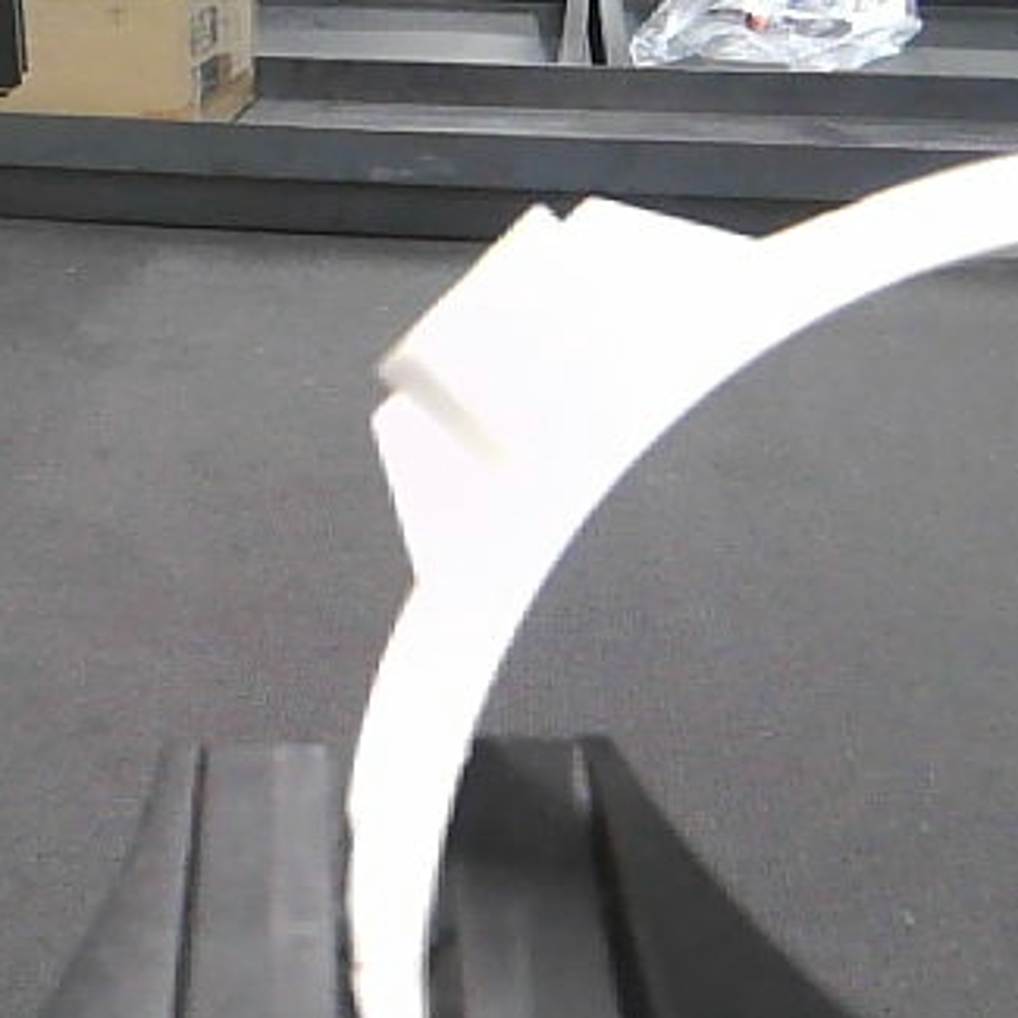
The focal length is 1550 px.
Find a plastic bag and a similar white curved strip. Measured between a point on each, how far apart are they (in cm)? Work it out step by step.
Plastic bag: pixel (765, 7), depth ≈ 174.9 cm
Similar white curved strip: pixel (894, 239), depth ≈ 11.6 cm
Gap in the image plane ≈ 61.0 cm
Depth gap = 174.9 − 11.6 = 163.3 cm
Distance = √(gap in the image plane² + depth gap²) = √(61.0² + 163.3²) = 174.3 cm
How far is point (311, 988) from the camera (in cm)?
8.6
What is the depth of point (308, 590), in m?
0.706
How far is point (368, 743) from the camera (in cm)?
10.1
